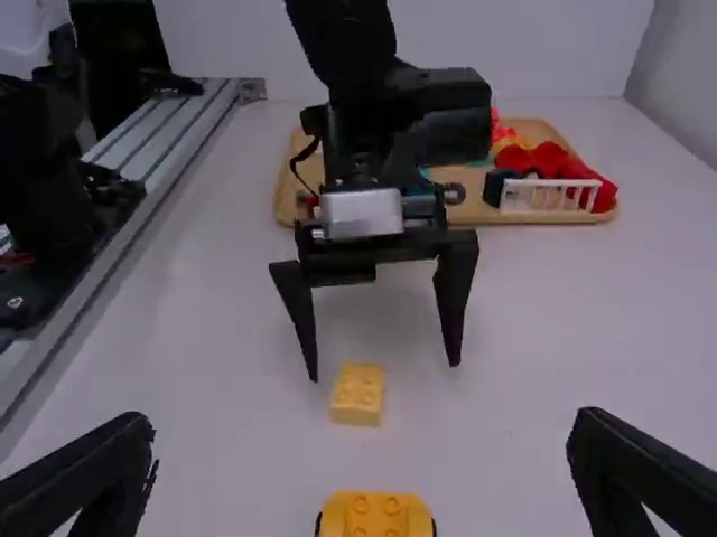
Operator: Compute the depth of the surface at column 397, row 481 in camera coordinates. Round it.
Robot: About 10 inches.
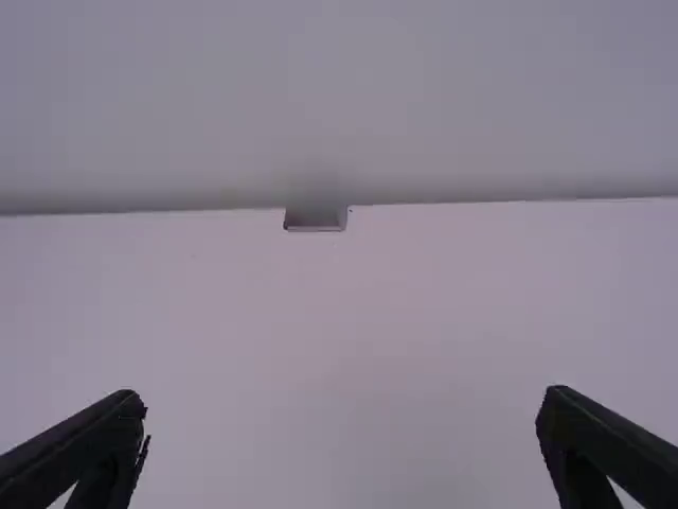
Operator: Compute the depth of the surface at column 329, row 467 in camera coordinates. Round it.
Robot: About 12 inches.
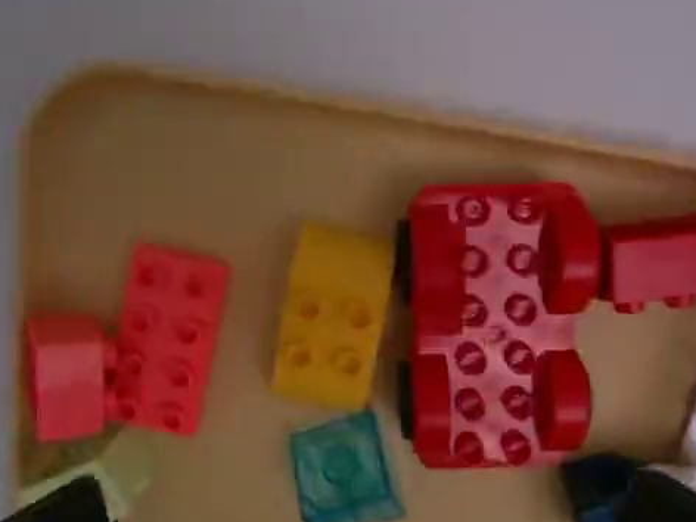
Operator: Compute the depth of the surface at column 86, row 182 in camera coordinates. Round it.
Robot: About 8 inches.
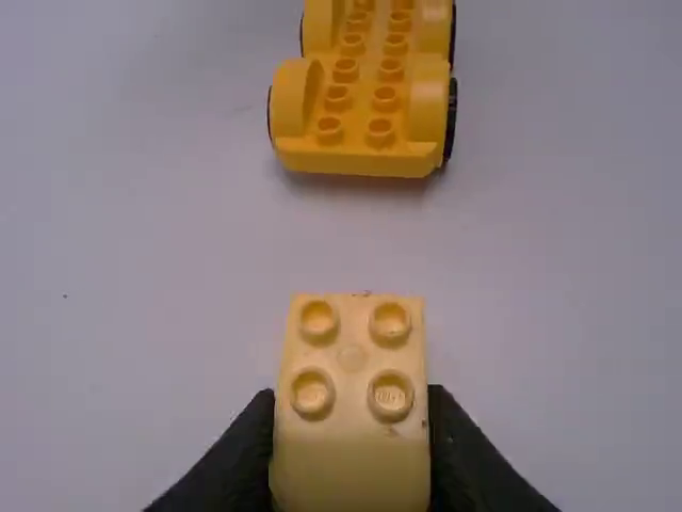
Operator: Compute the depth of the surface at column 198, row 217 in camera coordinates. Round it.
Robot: About 6 inches.
